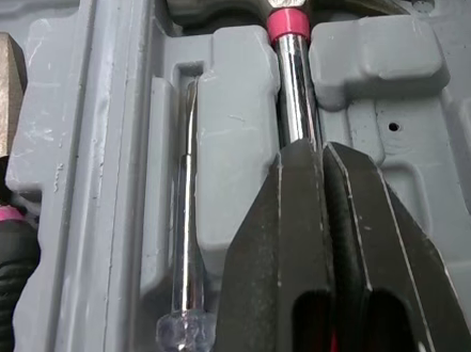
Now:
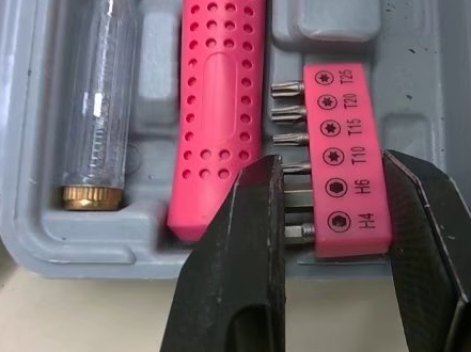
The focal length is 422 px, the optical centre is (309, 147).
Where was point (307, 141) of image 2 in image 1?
moved
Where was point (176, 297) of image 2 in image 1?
on the gripper
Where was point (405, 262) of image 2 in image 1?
on the gripper
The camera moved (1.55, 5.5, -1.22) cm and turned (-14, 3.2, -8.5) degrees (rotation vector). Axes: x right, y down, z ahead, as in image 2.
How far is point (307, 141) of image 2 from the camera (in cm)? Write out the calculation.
Match in image 1: it moved, so can't triangulate
Estimated depth ~ 10.3 cm
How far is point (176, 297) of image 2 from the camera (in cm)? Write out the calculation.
Match in image 1: it moves with the camera, so can't triangulate
Estimated depth ~ 6.0 cm
